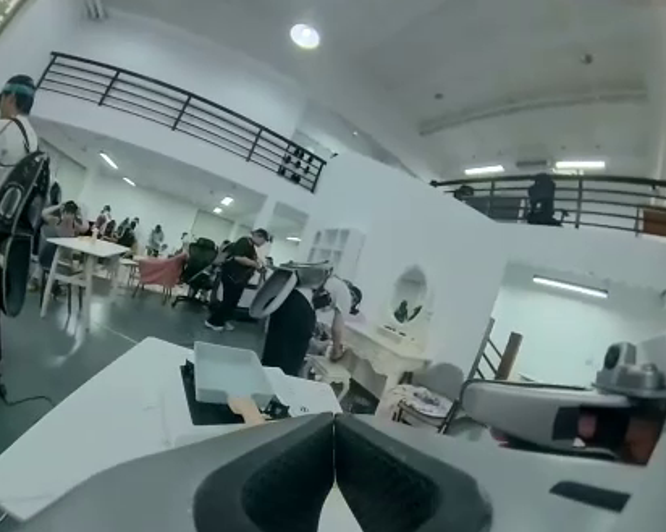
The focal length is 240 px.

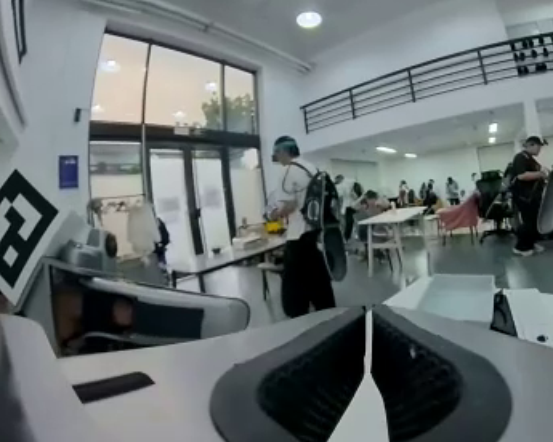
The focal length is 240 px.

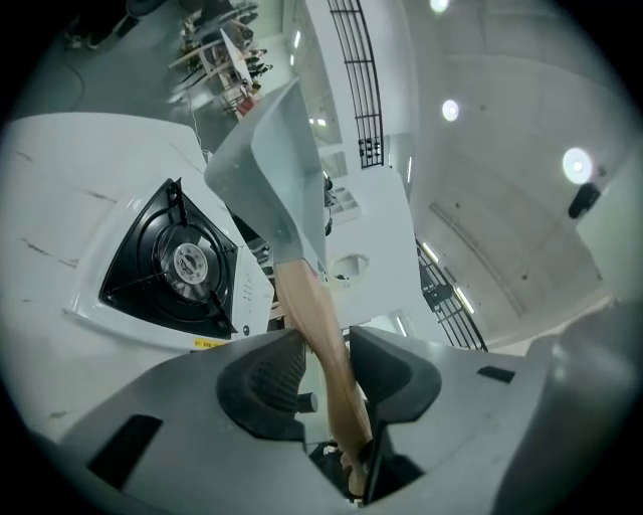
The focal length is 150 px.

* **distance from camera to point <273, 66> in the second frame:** 18.3 feet
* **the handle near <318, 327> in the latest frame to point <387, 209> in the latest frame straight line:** 10.7 feet
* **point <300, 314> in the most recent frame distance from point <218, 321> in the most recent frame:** 0.7 feet
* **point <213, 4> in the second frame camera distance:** 13.2 feet
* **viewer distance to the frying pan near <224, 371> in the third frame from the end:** 1.7 feet
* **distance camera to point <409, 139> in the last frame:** 13.6 feet
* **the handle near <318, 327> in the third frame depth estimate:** 0.3 feet
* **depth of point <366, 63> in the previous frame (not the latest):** 15.0 feet
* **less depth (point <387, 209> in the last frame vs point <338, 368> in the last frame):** point <338, 368> in the last frame
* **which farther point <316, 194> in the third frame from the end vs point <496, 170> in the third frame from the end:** point <496, 170> in the third frame from the end
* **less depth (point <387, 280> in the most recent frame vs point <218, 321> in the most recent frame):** point <218, 321> in the most recent frame
